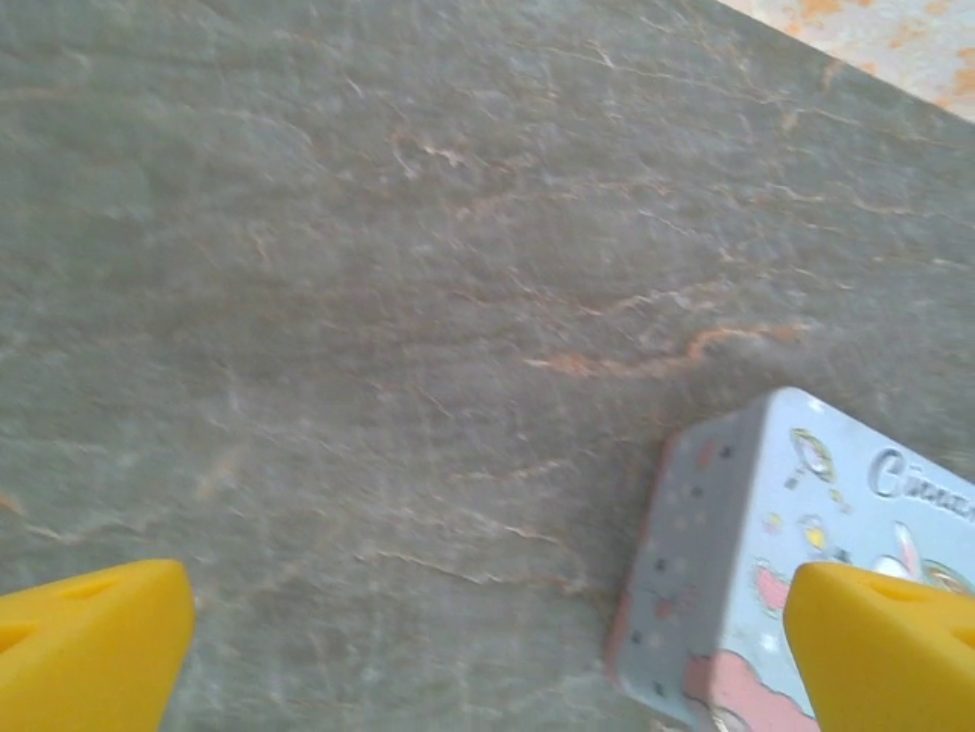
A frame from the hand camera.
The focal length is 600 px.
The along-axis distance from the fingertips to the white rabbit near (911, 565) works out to 101 mm.
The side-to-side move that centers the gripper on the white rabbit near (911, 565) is 159 mm right.
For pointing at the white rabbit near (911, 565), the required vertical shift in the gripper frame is down.
